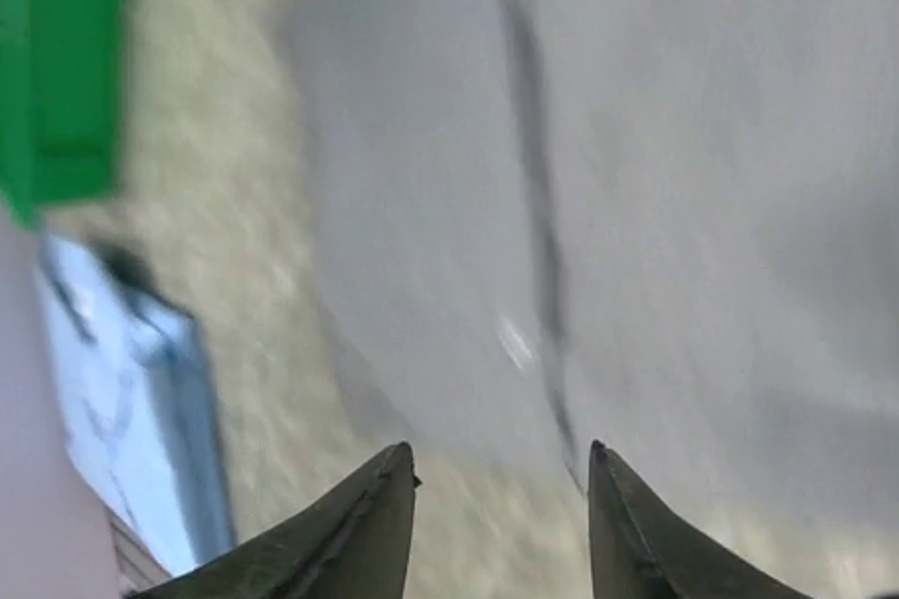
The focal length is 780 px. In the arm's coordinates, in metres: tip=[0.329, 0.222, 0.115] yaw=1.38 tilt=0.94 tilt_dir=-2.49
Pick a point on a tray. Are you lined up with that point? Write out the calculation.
Tray: pixel (36, 18)
Spot straight below the gripper: (765, 360)
Gap right in the picture: about -0.406 m
Gap up in the picture: about 0.119 m
Picture right, in the arm's axes = (cos(yaw), sin(yaw)) = (cos(1.38), sin(1.38)) = (0.190, 0.982)
Picture up, in the arm's axes = (-sin(yaw), cos(yaw)) = (-0.982, 0.190)
Move = gap right * picture right + gap up * picture up = -0.406 * (0.190, 0.982) + 0.119 * (-0.982, 0.190) = (-0.194, -0.376) m
New position = tip + move = (0.329, 0.222) + (-0.194, -0.376) = (0.135, -0.154) m
Length of the move = sqrt((-0.194)^2 + (-0.376)^2) = 0.423 m
Lined up (within 0.02 m)? 0.423 >= 0.02, so no
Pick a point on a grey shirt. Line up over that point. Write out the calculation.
Grey shirt: pixel (767, 196)
Spot straight below the gripper: (765, 360)
Gap right in the picture: about -0.002 m
Gap up in the picture: about 0.044 m
Picture right, in the arm's axes = (cos(yaw), sin(yaw)) = (cos(1.38), sin(1.38)) = (0.190, 0.982)
Picture up, in the arm's axes = (-sin(yaw), cos(yaw)) = (-0.982, 0.190)
Move = gap right * picture right + gap up * picture up = -0.002 * (0.190, 0.982) + 0.044 * (-0.982, 0.190) = (-0.044, 0.006) m
New position = tip + move = (0.329, 0.222) + (-0.044, 0.006) = (0.285, 0.228) m
Length of the move = sqrt((-0.044)^2 + 0.006^2) = 0.044 m
Lined up before the move (within 0.02 m)? 0.044 >= 0.02, so no
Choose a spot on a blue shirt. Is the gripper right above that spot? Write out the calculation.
Blue shirt: pixel (135, 414)
Spot straight below the gripper: (765, 360)
Gap right in the picture: about -0.426 m
Gap up in the picture: about -0.120 m
Picture right, in the arm's axes = (cos(yaw), sin(yaw)) = (cos(1.38), sin(1.38)) = (0.190, 0.982)
Picture up, in the arm's axes = (-sin(yaw), cos(yaw)) = (-0.982, 0.190)
Move = gap right * picture right + gap up * picture up = -0.426 * (0.190, 0.982) + (-0.120) * (-0.982, 0.190) = (0.037, -0.441) m
New position = tip + move = (0.329, 0.222) + (0.037, -0.441) = (0.366, -0.219) m
Length of the move = sqrt(0.037^2 + (-0.441)^2) = 0.443 m
Lined up (within 0.02 m)? 0.443 >= 0.02, so no
